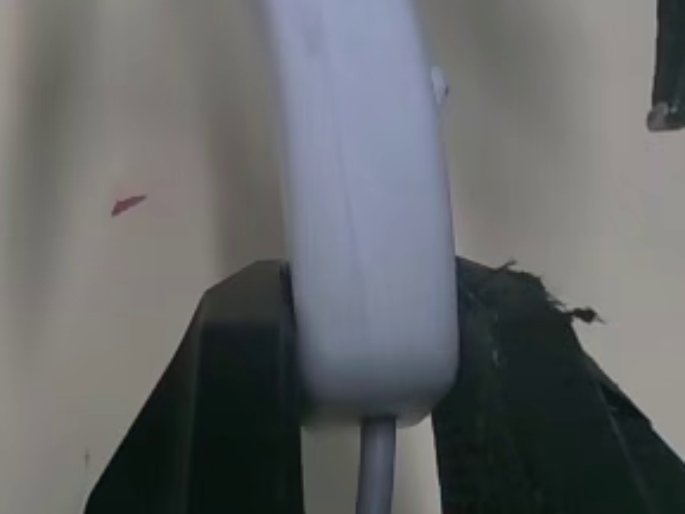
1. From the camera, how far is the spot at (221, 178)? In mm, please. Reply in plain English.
Maybe 171 mm.
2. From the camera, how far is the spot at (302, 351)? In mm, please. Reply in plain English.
Maybe 76 mm.
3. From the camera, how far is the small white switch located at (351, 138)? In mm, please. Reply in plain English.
Maybe 78 mm.
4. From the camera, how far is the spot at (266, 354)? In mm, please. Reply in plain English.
Maybe 76 mm.
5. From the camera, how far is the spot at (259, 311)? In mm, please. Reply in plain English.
Maybe 80 mm.
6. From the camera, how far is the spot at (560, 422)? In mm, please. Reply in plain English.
Maybe 70 mm.
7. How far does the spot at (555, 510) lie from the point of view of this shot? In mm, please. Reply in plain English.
65 mm or so.
